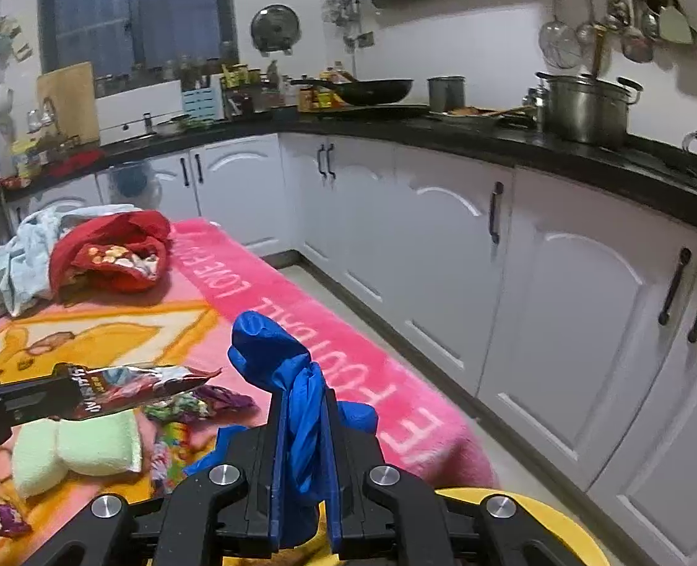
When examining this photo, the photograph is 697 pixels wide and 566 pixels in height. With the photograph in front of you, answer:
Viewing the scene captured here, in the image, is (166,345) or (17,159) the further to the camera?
(17,159)

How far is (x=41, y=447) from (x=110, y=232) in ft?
1.25

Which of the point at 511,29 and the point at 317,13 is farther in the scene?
the point at 317,13

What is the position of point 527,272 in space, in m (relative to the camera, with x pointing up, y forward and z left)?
(0.025, 0.697, -0.356)

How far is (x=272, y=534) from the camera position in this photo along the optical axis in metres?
0.06

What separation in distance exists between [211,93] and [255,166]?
68.3 centimetres

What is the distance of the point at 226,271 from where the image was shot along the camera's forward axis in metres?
0.58

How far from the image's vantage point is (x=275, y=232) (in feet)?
5.80

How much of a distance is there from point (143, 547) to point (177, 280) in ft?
1.84

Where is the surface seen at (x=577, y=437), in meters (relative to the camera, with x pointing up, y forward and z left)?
(-0.305, 0.639, -0.488)

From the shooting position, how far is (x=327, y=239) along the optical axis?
4.954ft

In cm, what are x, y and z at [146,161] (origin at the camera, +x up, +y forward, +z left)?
(51.7, 135.0, 81.5)

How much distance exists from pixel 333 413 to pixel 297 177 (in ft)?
5.16

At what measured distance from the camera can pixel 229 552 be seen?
5.9 centimetres

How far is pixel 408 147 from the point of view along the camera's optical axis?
91.8 cm

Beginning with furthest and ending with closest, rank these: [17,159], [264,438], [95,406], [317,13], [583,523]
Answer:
[317,13] > [17,159] > [583,523] > [95,406] > [264,438]

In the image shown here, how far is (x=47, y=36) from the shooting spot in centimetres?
127.0

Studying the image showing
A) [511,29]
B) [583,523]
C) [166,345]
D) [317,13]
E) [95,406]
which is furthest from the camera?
[317,13]

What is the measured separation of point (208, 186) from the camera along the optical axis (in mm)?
1523

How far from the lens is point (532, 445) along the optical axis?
2.485 feet

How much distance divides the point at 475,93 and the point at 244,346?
1461 millimetres

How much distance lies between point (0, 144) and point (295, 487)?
2.13 meters
